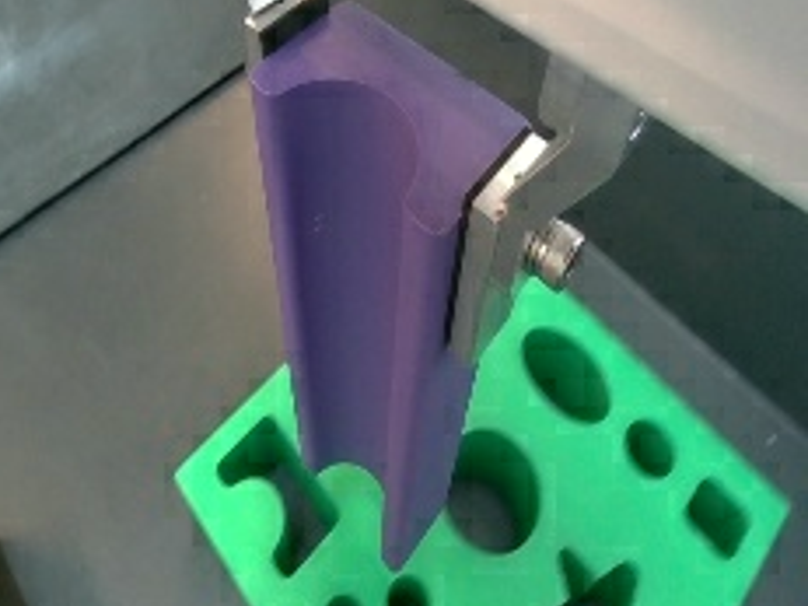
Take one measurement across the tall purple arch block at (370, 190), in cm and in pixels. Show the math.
Physical span ≈ 13.4 cm
Edges: (313, 466), (402, 38)
Apparent span = sqrt((402 - 313)^2 + (466 - 38)^2) = 437 px
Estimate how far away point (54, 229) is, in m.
0.43
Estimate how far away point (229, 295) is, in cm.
39.9
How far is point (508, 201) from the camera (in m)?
0.10
